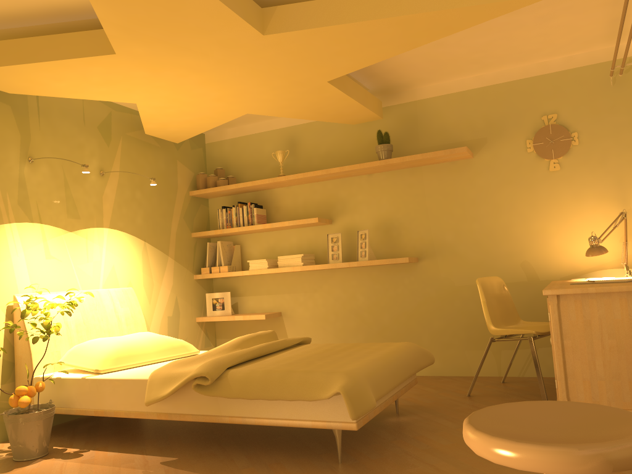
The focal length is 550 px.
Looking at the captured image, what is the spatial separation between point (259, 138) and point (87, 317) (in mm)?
2346

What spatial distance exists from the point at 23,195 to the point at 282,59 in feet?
6.40

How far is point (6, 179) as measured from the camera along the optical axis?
11.6 ft

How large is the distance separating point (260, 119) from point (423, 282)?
215 cm

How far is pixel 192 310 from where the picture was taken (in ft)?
16.7

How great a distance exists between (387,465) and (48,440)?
73.7 inches

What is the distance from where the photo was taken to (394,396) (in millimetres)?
2933

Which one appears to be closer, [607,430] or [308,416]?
[607,430]

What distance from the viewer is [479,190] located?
438 centimetres

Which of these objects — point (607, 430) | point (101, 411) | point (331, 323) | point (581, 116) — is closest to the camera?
point (607, 430)

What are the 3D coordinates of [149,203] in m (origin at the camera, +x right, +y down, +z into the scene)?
(-1.44, -0.28, 4.72)

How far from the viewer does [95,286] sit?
4.10 metres

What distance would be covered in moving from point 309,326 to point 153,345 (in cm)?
170

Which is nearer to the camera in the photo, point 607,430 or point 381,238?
point 607,430

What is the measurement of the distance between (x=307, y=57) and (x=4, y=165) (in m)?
2.07

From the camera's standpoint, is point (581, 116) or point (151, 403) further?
point (581, 116)

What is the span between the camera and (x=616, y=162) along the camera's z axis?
3976mm

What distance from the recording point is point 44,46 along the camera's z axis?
9.94ft

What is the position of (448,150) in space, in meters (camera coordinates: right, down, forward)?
(1.02, -0.67, 4.20)

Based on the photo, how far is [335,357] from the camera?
2954mm

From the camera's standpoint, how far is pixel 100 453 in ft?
9.71

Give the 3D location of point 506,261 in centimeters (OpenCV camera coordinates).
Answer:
(149, 20, 427)

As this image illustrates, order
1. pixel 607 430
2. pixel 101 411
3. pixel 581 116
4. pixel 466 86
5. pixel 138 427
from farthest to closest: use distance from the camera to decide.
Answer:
pixel 466 86 → pixel 581 116 → pixel 138 427 → pixel 101 411 → pixel 607 430
